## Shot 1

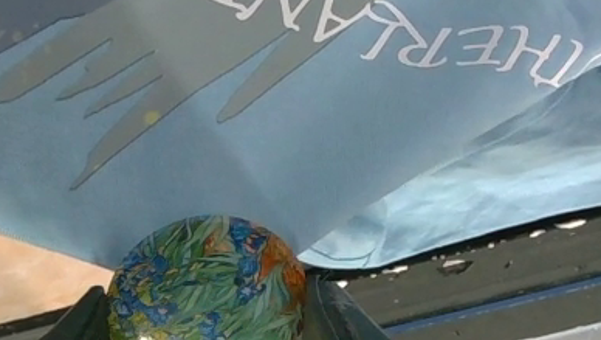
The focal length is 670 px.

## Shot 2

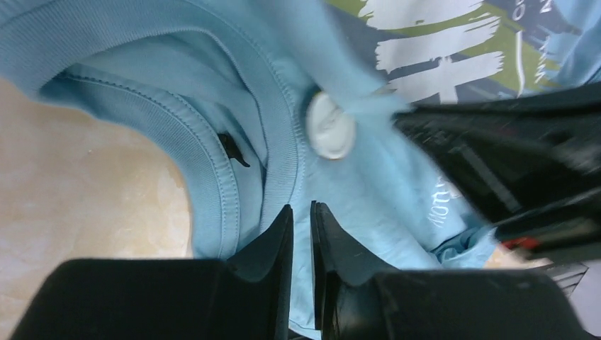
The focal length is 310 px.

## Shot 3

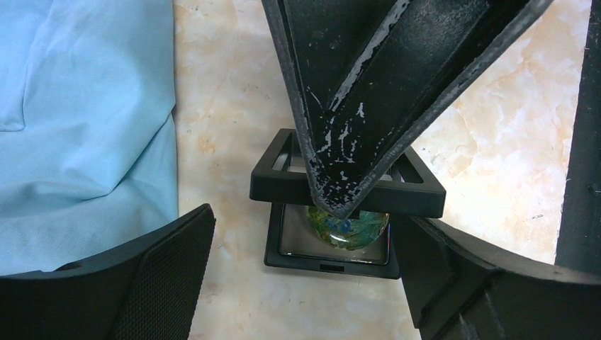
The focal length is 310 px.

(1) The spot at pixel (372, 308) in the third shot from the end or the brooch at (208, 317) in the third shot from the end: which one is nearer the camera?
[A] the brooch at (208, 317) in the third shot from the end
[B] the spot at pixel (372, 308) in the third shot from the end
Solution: A
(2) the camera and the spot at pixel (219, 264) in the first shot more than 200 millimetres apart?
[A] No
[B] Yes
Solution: A
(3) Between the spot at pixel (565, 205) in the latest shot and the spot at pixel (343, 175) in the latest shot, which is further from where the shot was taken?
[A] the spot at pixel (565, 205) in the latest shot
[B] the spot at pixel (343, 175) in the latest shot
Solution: A
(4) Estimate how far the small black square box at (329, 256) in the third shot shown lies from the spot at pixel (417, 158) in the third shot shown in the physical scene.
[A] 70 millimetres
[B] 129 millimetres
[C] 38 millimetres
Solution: A
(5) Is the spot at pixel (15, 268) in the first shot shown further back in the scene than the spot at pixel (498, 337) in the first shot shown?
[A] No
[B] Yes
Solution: A
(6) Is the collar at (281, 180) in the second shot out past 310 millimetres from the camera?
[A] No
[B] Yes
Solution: A
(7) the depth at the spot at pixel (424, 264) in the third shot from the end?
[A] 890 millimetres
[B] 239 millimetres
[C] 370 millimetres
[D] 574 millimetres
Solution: C
